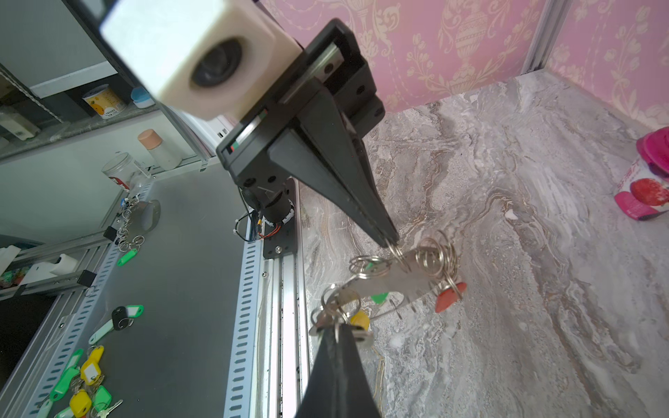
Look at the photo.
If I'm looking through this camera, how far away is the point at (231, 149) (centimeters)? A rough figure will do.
14
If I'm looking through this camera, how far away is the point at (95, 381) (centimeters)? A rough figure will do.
40
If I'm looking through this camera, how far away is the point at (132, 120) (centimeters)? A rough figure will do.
68
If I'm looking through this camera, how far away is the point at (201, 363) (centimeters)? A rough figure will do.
38
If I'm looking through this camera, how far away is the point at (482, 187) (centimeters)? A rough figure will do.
46
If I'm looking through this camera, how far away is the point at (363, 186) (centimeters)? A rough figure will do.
12
